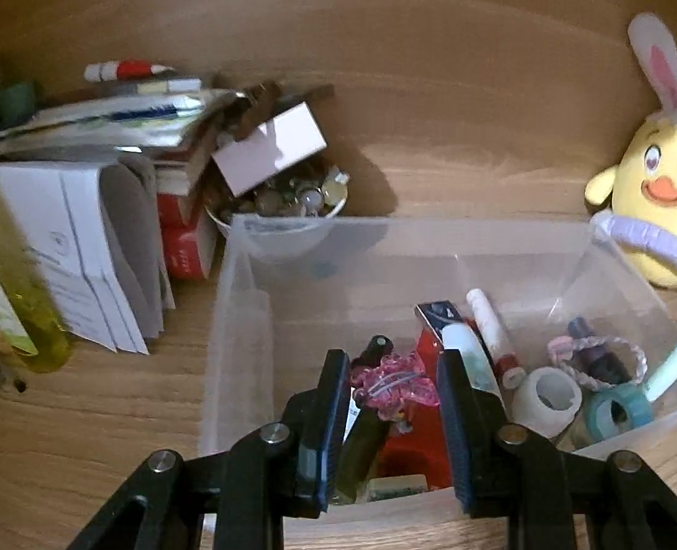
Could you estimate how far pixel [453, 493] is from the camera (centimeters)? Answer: Roughly 10.7 cm.
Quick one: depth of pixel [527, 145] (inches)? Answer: Roughly 12.9 in.
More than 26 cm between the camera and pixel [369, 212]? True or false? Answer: True.
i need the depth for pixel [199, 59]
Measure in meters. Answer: Roughly 0.256 m.
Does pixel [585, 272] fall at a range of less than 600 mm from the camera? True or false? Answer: True.
